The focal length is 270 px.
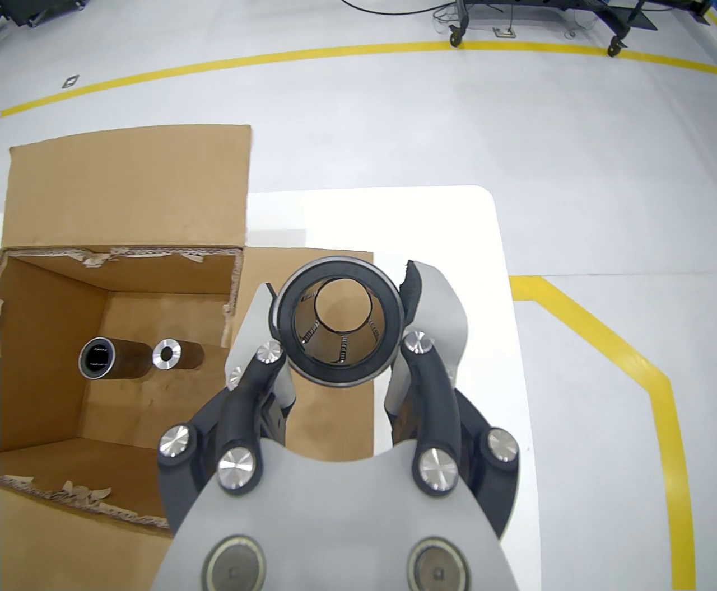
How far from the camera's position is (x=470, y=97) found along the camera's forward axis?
1314mm

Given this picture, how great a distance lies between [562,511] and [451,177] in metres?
1.27

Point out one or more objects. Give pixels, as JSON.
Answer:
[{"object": "dark cylinder", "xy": [108, 359]}]

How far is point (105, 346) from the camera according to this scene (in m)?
0.32

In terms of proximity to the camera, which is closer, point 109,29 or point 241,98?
point 241,98

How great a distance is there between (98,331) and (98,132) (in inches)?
11.56

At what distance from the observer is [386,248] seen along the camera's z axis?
1.359 ft

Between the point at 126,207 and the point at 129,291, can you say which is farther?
the point at 129,291

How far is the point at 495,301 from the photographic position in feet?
1.23

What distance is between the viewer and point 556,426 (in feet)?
2.68

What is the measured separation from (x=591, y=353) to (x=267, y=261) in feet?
3.81

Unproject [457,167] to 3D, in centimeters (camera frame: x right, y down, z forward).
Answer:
(49.1, -52.4, 117.4)

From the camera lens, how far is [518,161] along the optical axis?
1165 millimetres

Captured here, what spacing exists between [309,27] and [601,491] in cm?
262.8

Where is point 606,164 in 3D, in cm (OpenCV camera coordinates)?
(120.4, -55.8, 113.2)

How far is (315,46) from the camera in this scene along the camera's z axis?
4.938ft

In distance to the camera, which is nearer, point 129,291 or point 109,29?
point 129,291

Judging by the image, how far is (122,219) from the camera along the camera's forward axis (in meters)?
0.25
